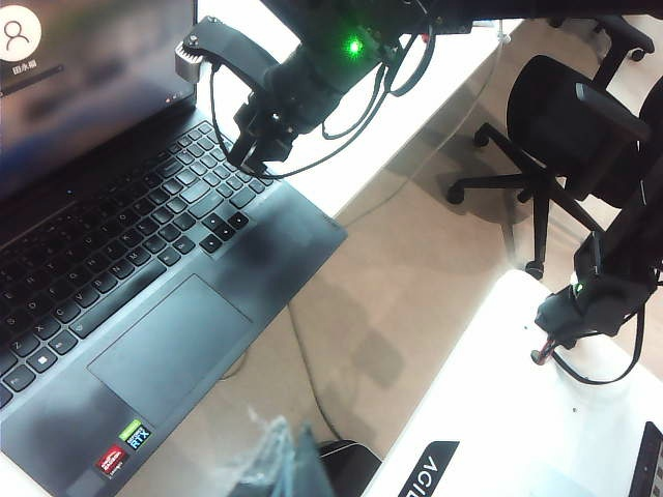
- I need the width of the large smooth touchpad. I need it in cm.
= 7.5
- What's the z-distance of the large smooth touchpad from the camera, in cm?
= 40.3
